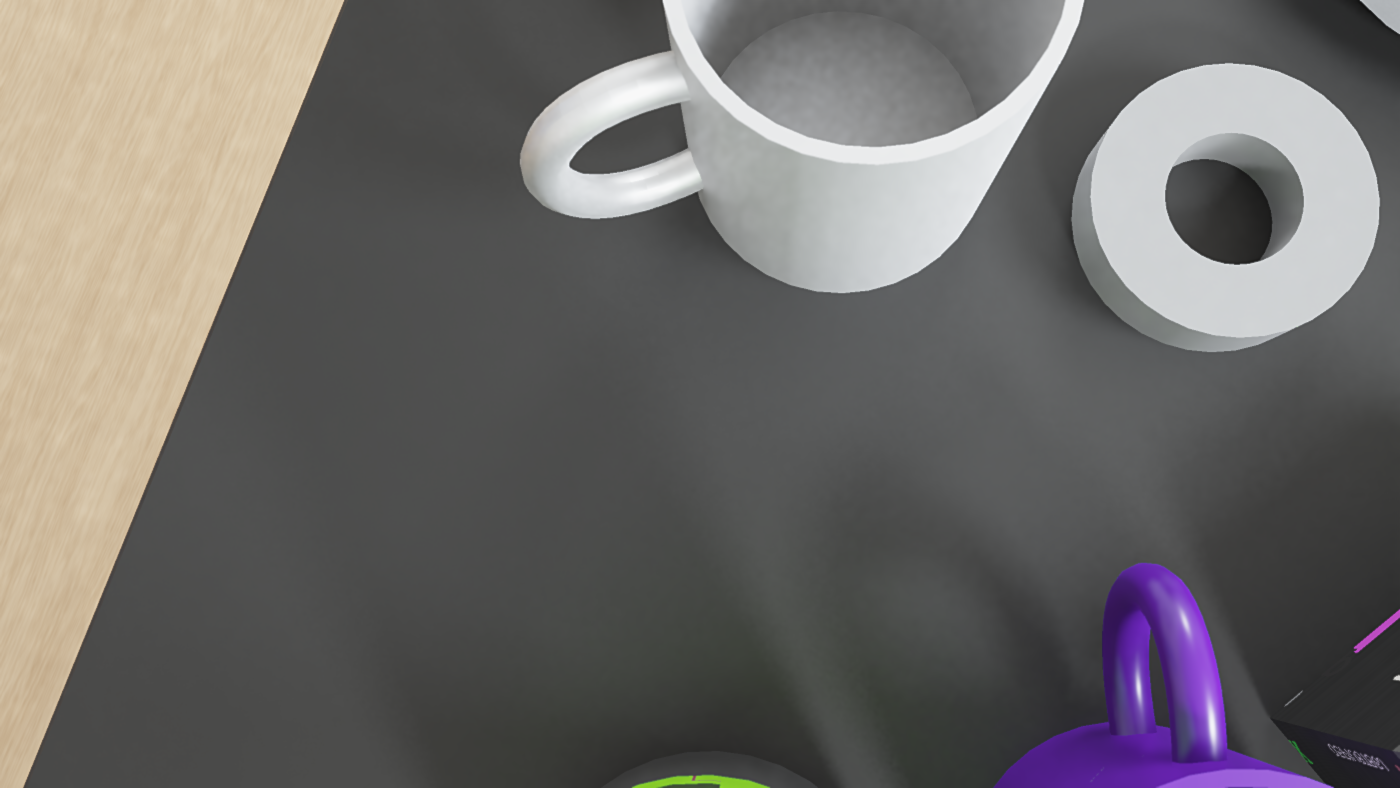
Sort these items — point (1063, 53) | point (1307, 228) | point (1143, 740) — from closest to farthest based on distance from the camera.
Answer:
1. point (1063, 53)
2. point (1143, 740)
3. point (1307, 228)

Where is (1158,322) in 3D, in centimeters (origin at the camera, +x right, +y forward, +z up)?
(10.8, 30.4, 1.7)

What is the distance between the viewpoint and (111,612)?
1.049 ft

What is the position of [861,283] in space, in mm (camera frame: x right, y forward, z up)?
(39, 314, 27)

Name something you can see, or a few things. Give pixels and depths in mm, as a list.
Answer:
- mug [826, 95]: 326 mm

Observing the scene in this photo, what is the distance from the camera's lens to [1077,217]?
316 mm

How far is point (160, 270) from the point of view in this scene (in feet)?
3.70

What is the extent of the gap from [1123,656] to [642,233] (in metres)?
0.15

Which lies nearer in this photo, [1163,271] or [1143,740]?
[1143,740]

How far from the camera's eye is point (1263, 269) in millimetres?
299

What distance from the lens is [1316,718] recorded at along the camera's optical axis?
28.2cm

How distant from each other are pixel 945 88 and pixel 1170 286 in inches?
2.94

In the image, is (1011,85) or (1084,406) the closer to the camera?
(1011,85)

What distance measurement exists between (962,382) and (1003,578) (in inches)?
1.91

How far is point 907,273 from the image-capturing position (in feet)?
1.04

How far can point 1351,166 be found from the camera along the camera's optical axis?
30.2 cm

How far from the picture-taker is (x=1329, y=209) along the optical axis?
11.82 inches

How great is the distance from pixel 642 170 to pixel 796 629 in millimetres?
115
